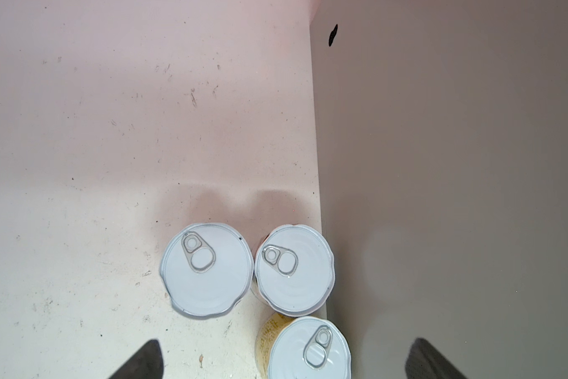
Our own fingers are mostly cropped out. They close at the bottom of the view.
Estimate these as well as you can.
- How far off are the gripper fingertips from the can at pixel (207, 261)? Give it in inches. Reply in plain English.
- About 6.0 inches from the can at pixel (207, 261).
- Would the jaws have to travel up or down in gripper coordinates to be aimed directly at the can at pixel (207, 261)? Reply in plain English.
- Move the gripper down.
